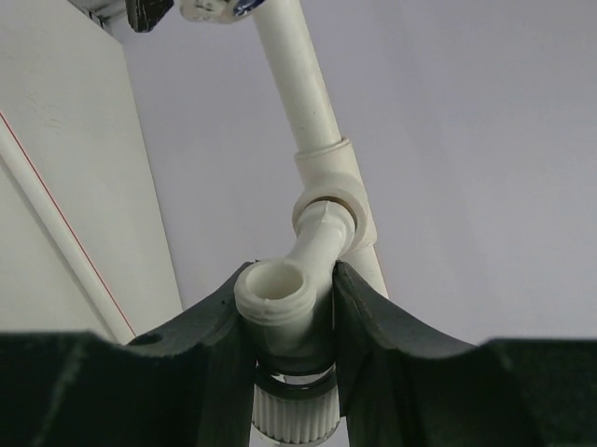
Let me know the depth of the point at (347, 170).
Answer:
20.0 centimeters
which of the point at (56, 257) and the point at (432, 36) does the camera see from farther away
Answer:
The point at (432, 36)
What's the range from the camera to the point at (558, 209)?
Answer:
58.5 centimeters
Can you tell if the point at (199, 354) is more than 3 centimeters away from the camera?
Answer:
Yes
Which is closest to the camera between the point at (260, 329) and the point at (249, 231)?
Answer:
The point at (260, 329)
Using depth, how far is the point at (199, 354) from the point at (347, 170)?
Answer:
15.6 centimeters
